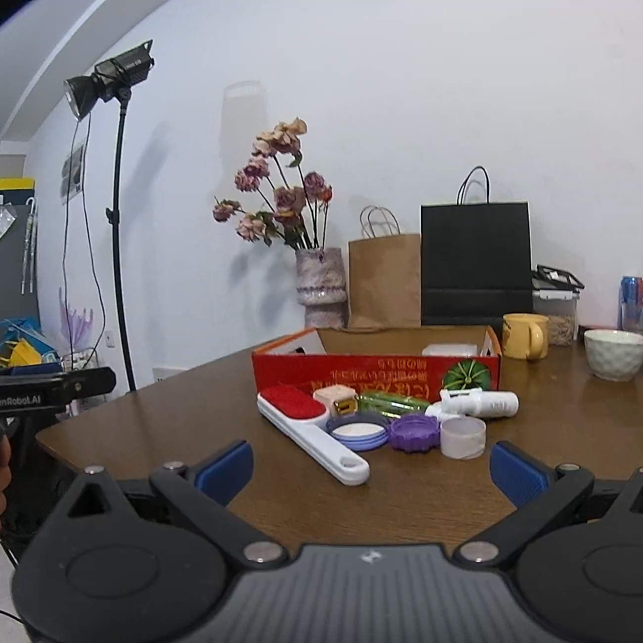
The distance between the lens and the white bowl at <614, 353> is 0.47 meters.
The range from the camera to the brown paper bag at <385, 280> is 0.90 meters.
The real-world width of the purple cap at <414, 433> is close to 0.05 meters.
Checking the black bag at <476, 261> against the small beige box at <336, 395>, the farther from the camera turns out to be the black bag.
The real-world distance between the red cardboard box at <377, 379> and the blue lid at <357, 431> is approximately 0.10 meters.
